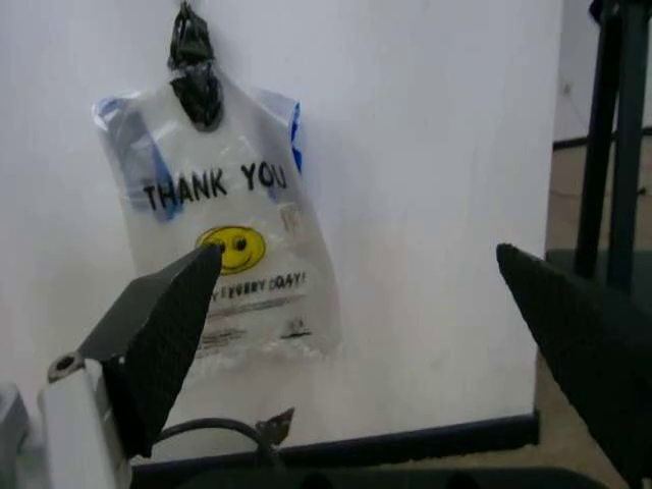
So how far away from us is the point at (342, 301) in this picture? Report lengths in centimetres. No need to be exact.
The point at (342, 301) sits about 55 cm away.

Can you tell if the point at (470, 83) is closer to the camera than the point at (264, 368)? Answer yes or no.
yes

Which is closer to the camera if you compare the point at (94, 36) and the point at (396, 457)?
It's the point at (94, 36).

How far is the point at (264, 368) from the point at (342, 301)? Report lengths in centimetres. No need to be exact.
I'd say 17 cm.

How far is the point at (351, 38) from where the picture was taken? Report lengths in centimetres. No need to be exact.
That's 46 cm.

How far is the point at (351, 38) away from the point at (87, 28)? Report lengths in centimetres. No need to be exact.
It's about 37 cm.

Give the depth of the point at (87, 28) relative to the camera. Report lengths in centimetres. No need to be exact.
Close to 46 cm.

